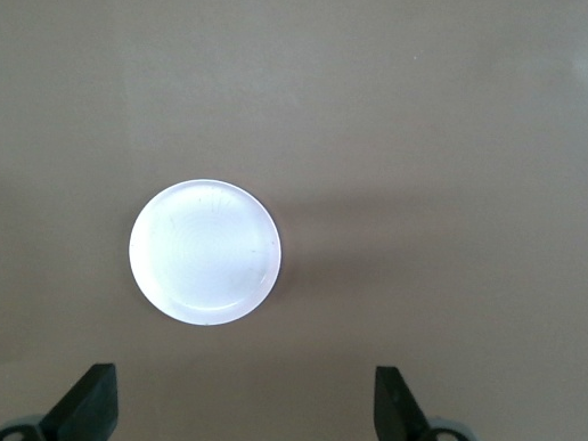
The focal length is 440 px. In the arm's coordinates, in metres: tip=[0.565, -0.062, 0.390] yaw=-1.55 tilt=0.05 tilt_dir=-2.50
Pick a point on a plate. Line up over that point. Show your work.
Plate: at (204, 239)
Spot straight below the gripper: (259, 217)
Gap right in the picture: about -0.070 m
Gap up in the picture: about -0.029 m
Picture right, in the arm's axes = (cos(yaw), sin(yaw)) = (cos(-1.55), sin(-1.55)) = (0.021, -1.000)
Picture up, in the arm's axes = (-sin(yaw), cos(yaw)) = (1.000, 0.021)
Move = gap right * picture right + gap up * picture up = -0.070 * (0.021, -1.000) + (-0.029) * (1.000, 0.021) = (-0.030, 0.069) m
Goal = tip + move = (0.565, -0.062) + (-0.030, 0.069) = (0.535, 0.007) m
Distance to move = sqrt((-0.030)^2 + 0.069^2) = 0.075 m
Lined up already (within 0.02 m)? 0.075 >= 0.02, so no
